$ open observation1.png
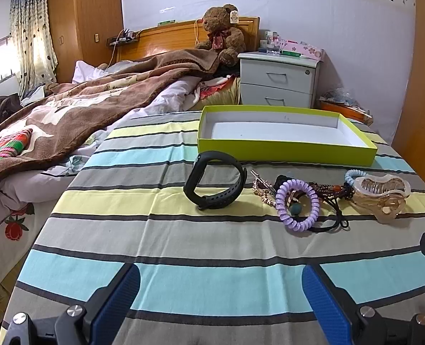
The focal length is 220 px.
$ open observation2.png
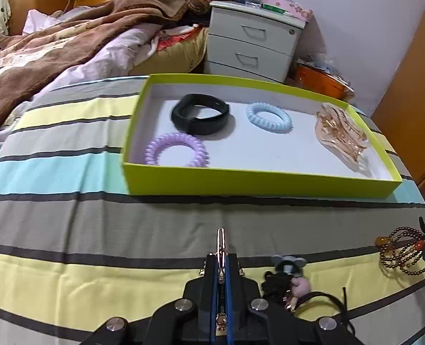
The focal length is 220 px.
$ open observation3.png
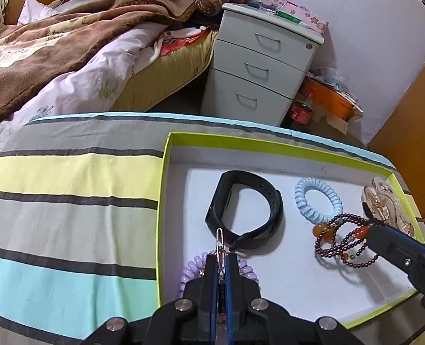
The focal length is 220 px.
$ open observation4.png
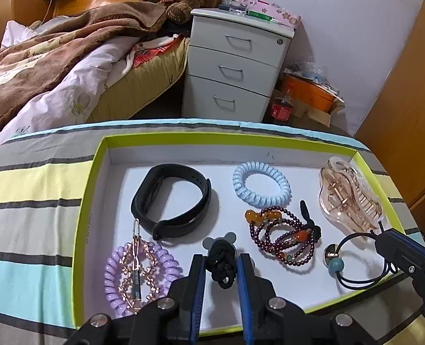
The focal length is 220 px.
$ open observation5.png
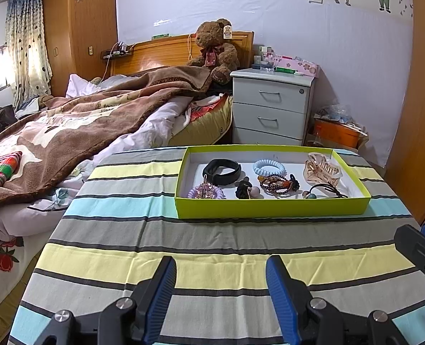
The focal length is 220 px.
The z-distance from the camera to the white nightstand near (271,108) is 105.2 cm.
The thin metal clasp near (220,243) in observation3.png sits 14.2 cm from the camera.
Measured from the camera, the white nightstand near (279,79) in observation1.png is 102.2 cm away.
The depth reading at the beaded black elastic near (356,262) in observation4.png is 16.1 cm.
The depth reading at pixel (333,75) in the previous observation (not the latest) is 108.8 cm.
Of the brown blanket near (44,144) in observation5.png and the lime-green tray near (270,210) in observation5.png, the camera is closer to the lime-green tray.
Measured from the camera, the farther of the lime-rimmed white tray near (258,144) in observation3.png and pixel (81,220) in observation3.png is the lime-rimmed white tray near (258,144) in observation3.png.
